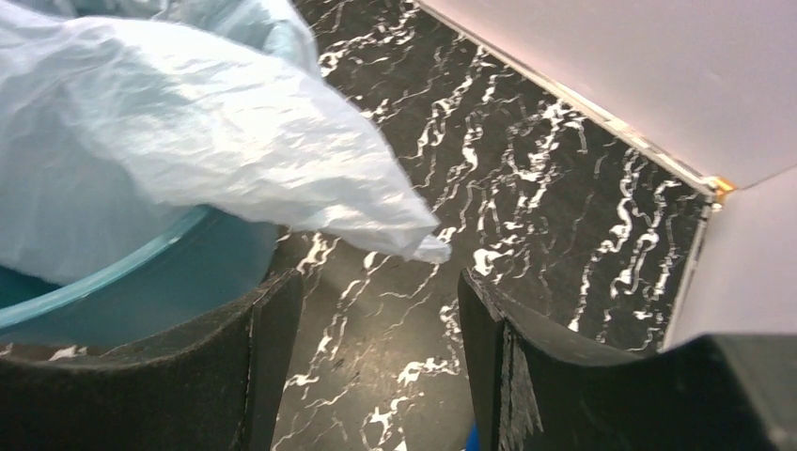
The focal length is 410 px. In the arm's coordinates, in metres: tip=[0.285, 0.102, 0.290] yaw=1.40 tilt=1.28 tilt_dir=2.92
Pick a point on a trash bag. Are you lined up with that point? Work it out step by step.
Trash bag: pixel (162, 121)
Spot straight below the gripper: (336, 355)
Offset right in the image ≈ -0.065 m
Offset up in the image ≈ 0.026 m
Image right, in the arm's axes = (cos(yaw), sin(yaw)) = (cos(1.40), sin(1.40)) = (0.170, 0.985)
Image up, in the arm's axes = (-sin(yaw), cos(yaw)) = (-0.985, 0.170)
Move = offset right * image right + offset up * image up = -0.065 * (0.170, 0.985) + 0.026 * (-0.985, 0.170) = (-0.037, -0.060) m
Target = tip + move = (0.285, 0.102) + (-0.037, -0.060) = (0.248, 0.042) m
Distance to move = sqrt((-0.037)^2 + (-0.060)^2) = 0.070 m
Lined up (within 0.02 m)? 0.070 >= 0.02, so no
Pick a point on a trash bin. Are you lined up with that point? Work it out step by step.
Trash bin: pixel (203, 263)
Spot straight below the gripper: (336, 355)
Offset right in the image ≈ -0.073 m
Offset up in the image ≈ 0.015 m
Image right, in the arm's axes = (cos(yaw), sin(yaw)) = (cos(1.40), sin(1.40)) = (0.170, 0.985)
Image up, in the arm's axes = (-sin(yaw), cos(yaw)) = (-0.985, 0.170)
Move = offset right * image right + offset up * image up = -0.073 * (0.170, 0.985) + 0.015 * (-0.985, 0.170) = (-0.027, -0.069) m
Target = tip + move = (0.285, 0.102) + (-0.027, -0.069) = (0.258, 0.033) m
Distance to move = sqrt((-0.027)^2 + (-0.069)^2) = 0.074 m
Lined up (within 0.02 m)? 0.074 >= 0.02, so no
